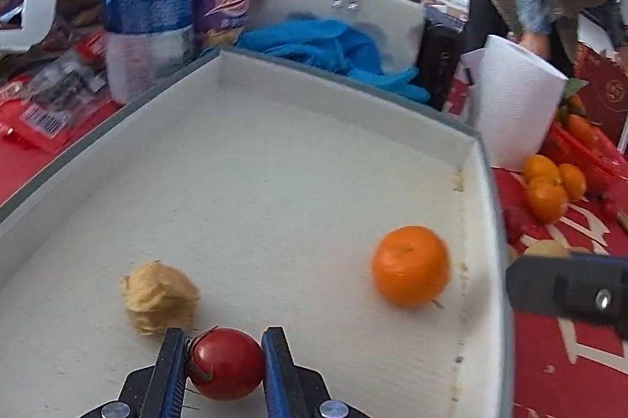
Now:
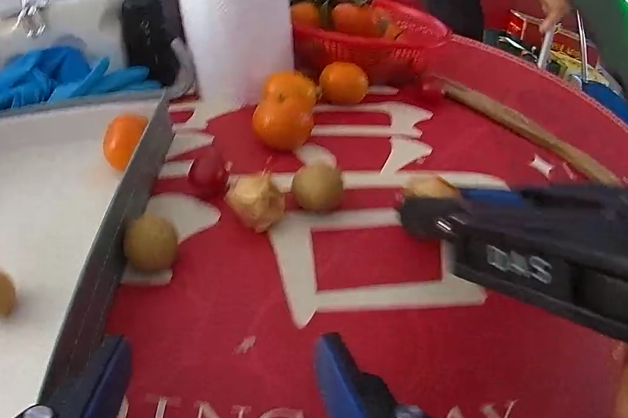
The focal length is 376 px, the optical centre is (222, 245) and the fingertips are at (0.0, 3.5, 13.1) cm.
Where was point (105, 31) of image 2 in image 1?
[409, 42]
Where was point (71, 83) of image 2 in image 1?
[368, 72]
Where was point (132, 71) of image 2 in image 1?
[419, 89]
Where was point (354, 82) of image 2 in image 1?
[579, 185]
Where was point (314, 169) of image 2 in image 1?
[563, 248]
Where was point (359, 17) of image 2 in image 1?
[587, 132]
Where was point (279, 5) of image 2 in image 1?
[553, 100]
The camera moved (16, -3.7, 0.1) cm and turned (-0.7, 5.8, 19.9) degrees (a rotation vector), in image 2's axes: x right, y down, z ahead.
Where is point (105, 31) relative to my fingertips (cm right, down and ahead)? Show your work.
Same point in image 1: (409, 42)
Lens distortion: too large to triangulate
Depth by eye ≈ 26.4 cm
Right of the camera ≈ -9.6 cm
Down from the camera ≈ -17.7 cm
From the fingertips = (right, down, depth) − fingertips = (-9.6, -17.7, 26.4) − (0.0, 3.5, 13.1) = (-9.6, -21.2, 13.3) cm
Would the fingertips close on that exact spot? no
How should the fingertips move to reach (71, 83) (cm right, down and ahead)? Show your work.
Same point in image 1: (368, 72)
Lens distortion: too large to triangulate
Depth by eye ≈ 26.1 cm
Right of the camera ≈ -12.0 cm
Down from the camera ≈ -12.8 cm
From the fingertips = (right, down, depth) − fingertips = (-12.0, -12.8, 26.1) − (0.0, 3.5, 13.1) = (-12.0, -16.3, 13.0) cm
Would the fingertips close on that exact spot? no
